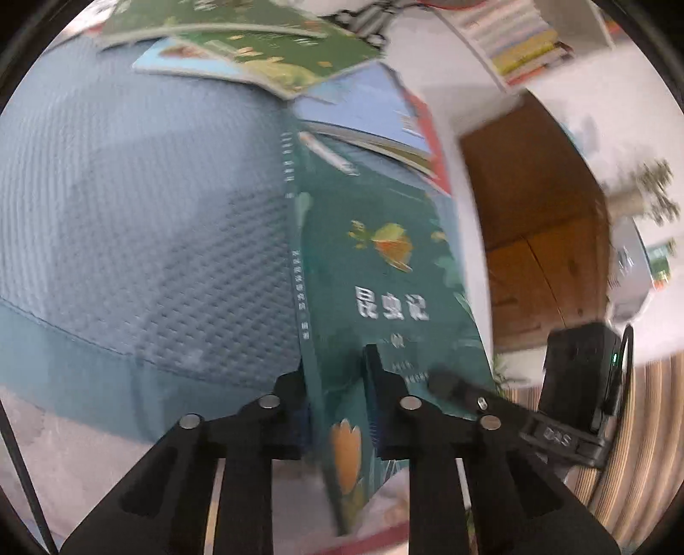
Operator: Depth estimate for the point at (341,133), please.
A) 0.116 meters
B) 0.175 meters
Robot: B)
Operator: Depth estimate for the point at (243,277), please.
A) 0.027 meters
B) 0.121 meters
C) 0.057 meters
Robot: B)
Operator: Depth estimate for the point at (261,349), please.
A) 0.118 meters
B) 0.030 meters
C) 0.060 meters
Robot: A)
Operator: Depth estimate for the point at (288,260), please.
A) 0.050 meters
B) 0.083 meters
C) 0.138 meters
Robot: C)
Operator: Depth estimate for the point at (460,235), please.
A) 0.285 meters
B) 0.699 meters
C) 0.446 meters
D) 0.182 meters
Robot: A)
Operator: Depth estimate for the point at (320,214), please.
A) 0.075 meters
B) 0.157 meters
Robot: B)
